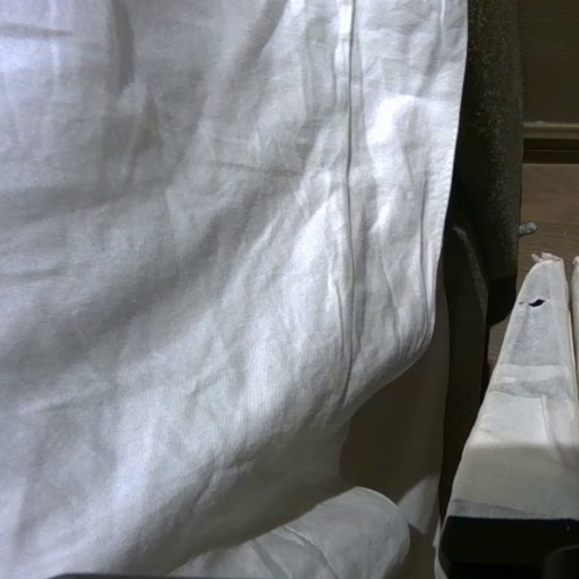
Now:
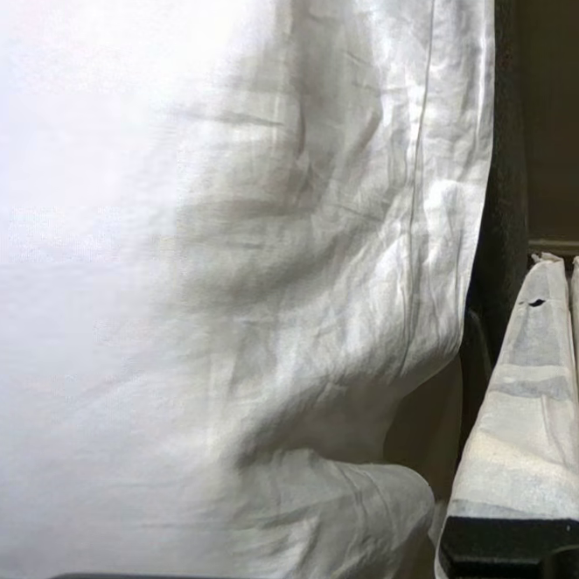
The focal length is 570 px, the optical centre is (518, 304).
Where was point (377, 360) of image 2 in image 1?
[300, 407]
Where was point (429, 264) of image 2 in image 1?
[379, 230]
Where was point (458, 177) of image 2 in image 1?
[418, 89]
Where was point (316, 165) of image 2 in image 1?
[165, 99]
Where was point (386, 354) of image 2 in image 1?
[314, 393]
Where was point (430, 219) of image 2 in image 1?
[378, 159]
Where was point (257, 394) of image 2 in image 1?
[81, 533]
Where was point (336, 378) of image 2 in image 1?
[229, 459]
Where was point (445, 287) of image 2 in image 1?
[406, 260]
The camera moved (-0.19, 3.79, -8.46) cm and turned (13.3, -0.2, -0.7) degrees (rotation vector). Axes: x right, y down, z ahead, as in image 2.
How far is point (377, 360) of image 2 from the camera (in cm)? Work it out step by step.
In image 1: (300, 407)
Lens distortion: small
Without the rotation = (300, 407) rotated by (-13.3, 0.2, 0.7) degrees = (284, 549)
Parallax in y = 549 - 360 = 189 px
Pixels from centre = 549 - 304 = 245 px
Depth = (focal length * move down - pixels from centre * move ahead) / parallax = (570 * 3.79 - 245 * (-8.46)) / 189 = (2160.3 - (-2072.7)) / 189 = 4233 / 189 = 22.4 cm
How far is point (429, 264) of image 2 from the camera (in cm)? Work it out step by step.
In image 1: (379, 230)
Lens distortion: small
Without the rotation = (379, 230) rotated by (-13.3, 0.2, 0.7) degrees = (382, 361)
Parallax in y = 361 - 264 = 97 px
Pixels from centre = 361 - 304 = 57 px
Depth = (focal length * move down - pixels from centre * move ahead) / parallax = (570 * 3.79 - 57 * (-8.46)) / 97 = (2160.3 - (-482.22)) / 97 = 2642.52 / 97 = 27.2 cm
